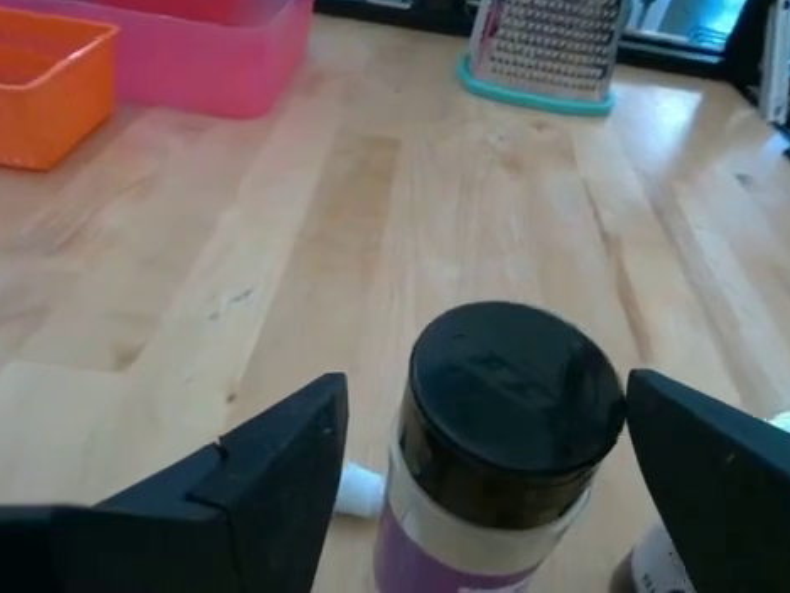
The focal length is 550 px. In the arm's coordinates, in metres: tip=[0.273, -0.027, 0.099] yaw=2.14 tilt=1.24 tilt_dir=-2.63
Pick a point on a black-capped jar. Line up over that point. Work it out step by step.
Black-capped jar: pixel (505, 441)
Where the gripper would land: (483, 389)
Offset right in the image ≈ 0.000 m
Offset up in the image ≈ -0.019 m
Image right, in the arm's axes = (cos(yaw), sin(yaw)) = (cos(2.14), sin(2.14)) = (-0.539, 0.842)
Image up, in the arm's axes = (-sin(yaw), cos(yaw)) = (-0.842, -0.539)
Move = offset right × image right + offset up × image up = 0.000 × (-0.539, 0.842) + (-0.019) × (-0.842, -0.539) = (0.016, 0.010) m
Goal = tip + move = (0.273, -0.027) + (0.016, 0.010) = (0.289, -0.017) m
Length of the move = √(0.016² + 0.010²) = 0.019 m
Already lined up (within 0.02 m)? 0.019 < 0.02, so yes
